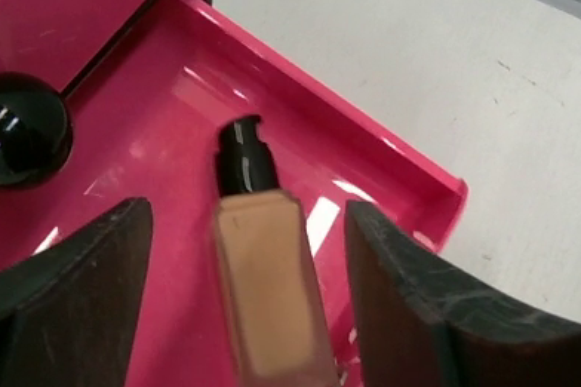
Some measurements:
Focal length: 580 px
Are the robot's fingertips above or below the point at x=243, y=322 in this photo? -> In the photo, the robot's fingertips are above the point at x=243, y=322.
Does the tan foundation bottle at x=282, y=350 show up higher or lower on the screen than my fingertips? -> In the 2D image, the tan foundation bottle at x=282, y=350 appears lower than the fingertips.
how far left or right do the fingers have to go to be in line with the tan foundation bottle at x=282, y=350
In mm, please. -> 11 millimetres to the right, roughly.
